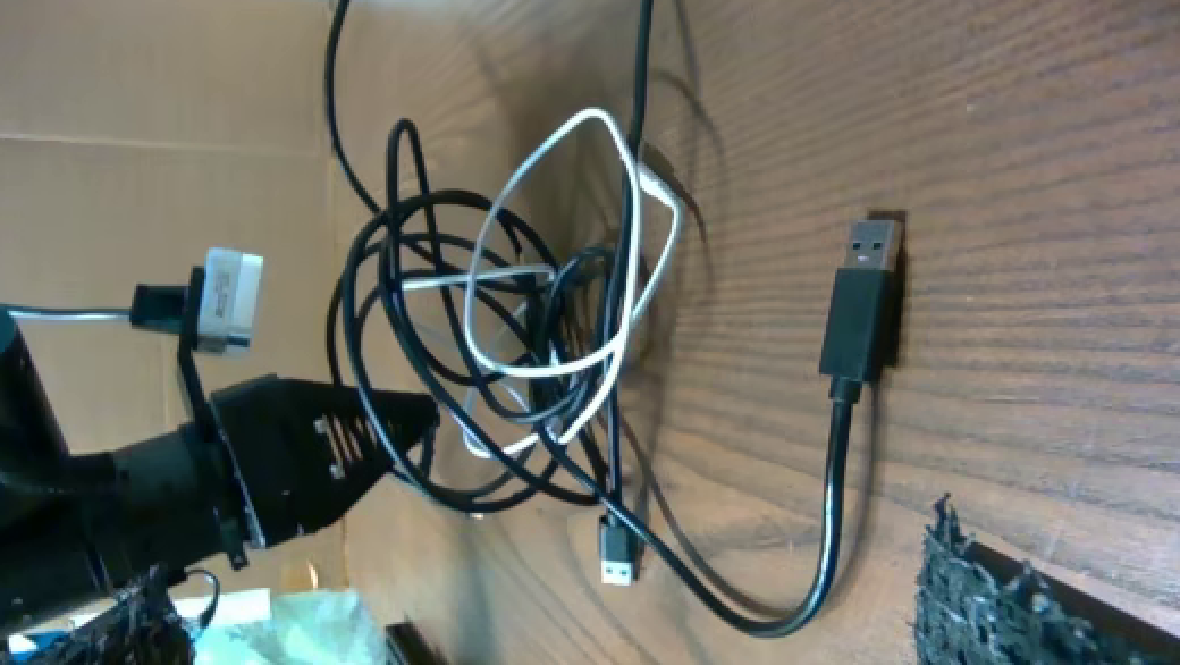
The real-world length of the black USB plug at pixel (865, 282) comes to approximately 0.044 m.
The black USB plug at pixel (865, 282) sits 0.174 m from the camera.
